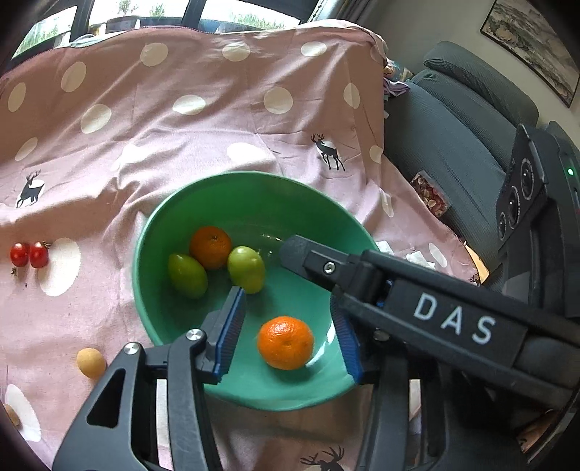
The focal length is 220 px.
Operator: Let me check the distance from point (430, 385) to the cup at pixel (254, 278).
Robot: I can't see the cup here.
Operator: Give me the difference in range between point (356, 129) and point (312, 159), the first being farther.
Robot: 0.065 m farther.
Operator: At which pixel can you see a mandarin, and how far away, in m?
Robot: (210, 246), 0.191 m
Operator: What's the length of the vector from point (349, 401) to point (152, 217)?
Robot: Straight line: 0.230 m.
